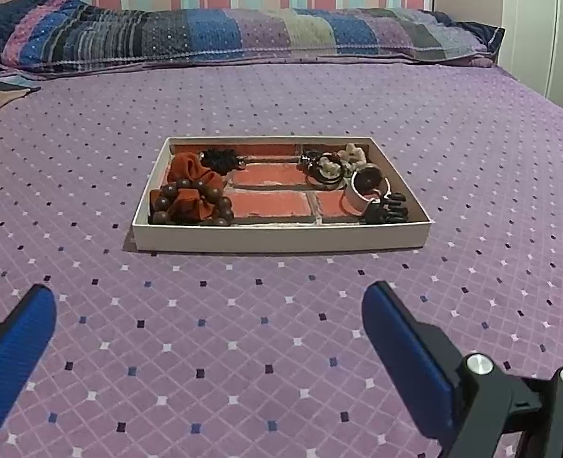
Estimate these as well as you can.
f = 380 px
Prompt: Depth-wise, how much farther is the rust scrunchie seen at (190, 170) than the purple dotted bedspread seen at (206, 387)?
Response: 19.2 centimetres

Prompt: What depth would a depth sensor at the camera report for the white tray seen at (280, 236)?
Response: 39.9 centimetres

Prompt: How much depth separates the spot at pixel (189, 113) from the striped pillow seen at (219, 35)?
Response: 35.4 centimetres

Prompt: Estimate the camera's range to the spot at pixel (36, 149).
Response: 58.8 centimetres

